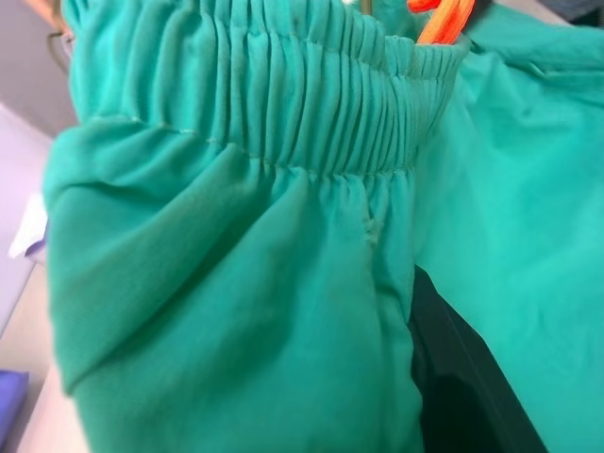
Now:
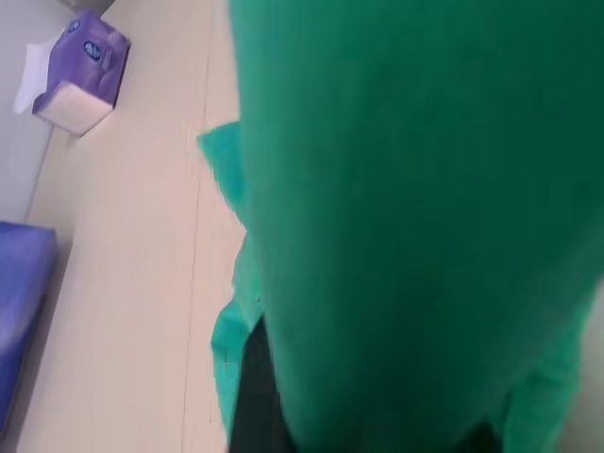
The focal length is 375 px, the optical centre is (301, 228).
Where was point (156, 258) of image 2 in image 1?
hidden
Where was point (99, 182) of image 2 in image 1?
hidden
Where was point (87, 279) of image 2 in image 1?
[52, 428]
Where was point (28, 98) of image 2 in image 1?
[22, 246]
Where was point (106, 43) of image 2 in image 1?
hidden
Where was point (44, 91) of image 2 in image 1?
[39, 240]
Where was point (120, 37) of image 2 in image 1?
hidden
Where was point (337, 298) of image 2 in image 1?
out of view
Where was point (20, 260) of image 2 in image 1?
out of view
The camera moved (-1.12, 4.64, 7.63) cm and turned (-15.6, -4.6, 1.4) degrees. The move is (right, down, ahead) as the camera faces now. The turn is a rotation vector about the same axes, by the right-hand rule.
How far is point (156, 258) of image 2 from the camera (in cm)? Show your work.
Match in image 1: hidden, so can't triangulate
Depth ≈ 27.7 cm
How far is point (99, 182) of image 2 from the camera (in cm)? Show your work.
Match in image 1: hidden, so can't triangulate
Depth ≈ 39.7 cm
